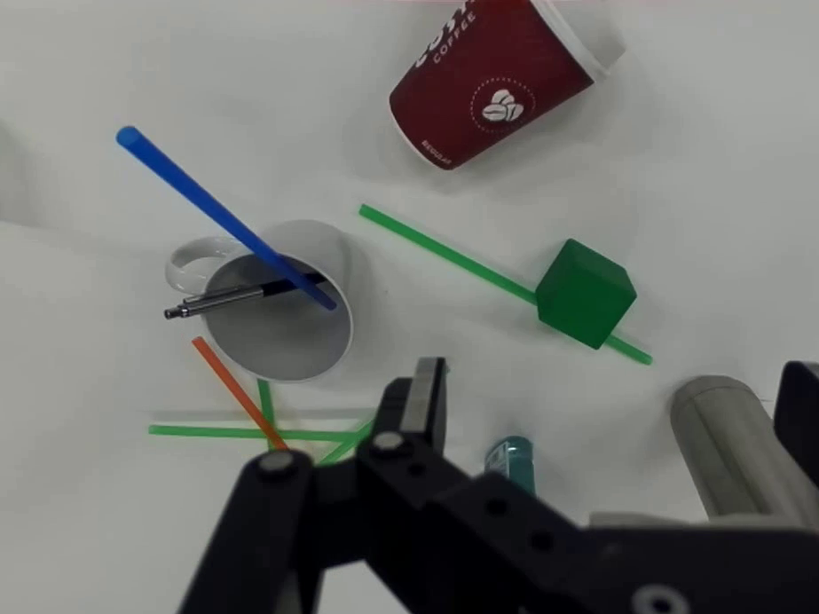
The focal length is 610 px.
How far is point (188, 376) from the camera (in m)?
0.50
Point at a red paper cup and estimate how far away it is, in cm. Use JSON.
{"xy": [522, 51], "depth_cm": 31.0}
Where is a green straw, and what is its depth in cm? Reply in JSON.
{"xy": [376, 216], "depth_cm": 43.3}
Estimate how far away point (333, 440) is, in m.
0.52
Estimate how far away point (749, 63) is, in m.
0.39
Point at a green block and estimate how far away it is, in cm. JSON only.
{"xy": [586, 291], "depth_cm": 40.3}
